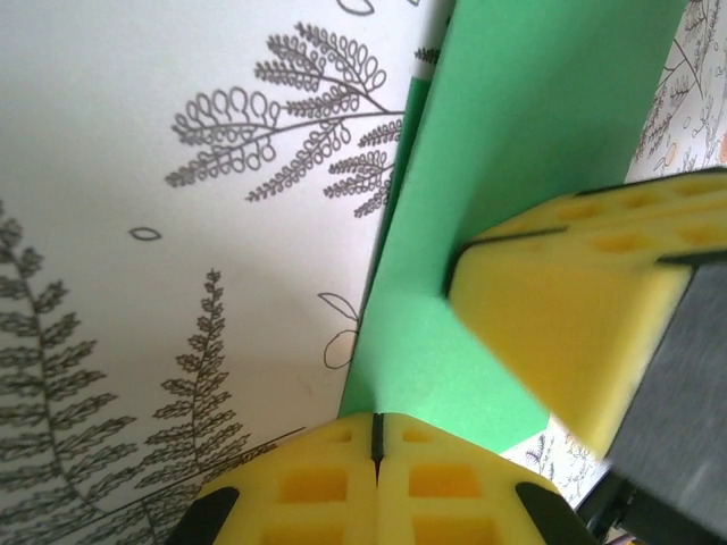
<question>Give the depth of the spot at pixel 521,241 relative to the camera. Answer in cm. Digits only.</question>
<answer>8.6</answer>
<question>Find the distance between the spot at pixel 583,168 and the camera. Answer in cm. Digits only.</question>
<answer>11.6</answer>
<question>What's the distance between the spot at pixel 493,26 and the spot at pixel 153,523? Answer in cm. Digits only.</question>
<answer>9.6</answer>
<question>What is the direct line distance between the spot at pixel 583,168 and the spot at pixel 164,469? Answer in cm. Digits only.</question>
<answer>11.6</answer>
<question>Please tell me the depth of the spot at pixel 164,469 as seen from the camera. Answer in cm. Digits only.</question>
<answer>6.3</answer>
